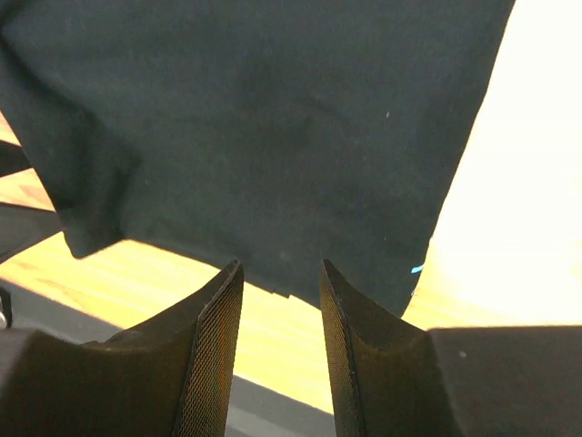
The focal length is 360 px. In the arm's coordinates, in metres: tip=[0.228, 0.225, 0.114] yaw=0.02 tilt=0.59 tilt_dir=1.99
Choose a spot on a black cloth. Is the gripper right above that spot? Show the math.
Black cloth: pixel (255, 137)
Where the gripper would land: (320, 206)
Error right in the picture ≈ -0.040 m
Error up in the picture ≈ 0.044 m
Picture right, in the arm's axes = (cos(yaw), sin(yaw)) = (cos(0.02), sin(0.02)) = (1.000, 0.020)
Picture up, in the arm's axes = (-sin(yaw), cos(yaw)) = (-0.020, 1.000)
Move = error right × picture right + error up × picture up = -0.040 × (1.000, 0.020) + 0.044 × (-0.020, 1.000) = (-0.041, 0.043) m
Target = tip + move = (0.228, 0.225) + (-0.041, 0.043) = (0.187, 0.268) m
Length of the move = √((-0.041)² + 0.043²) = 0.059 m
Lined up (within 0.02 m)? 0.059 ≥ 0.02, so no
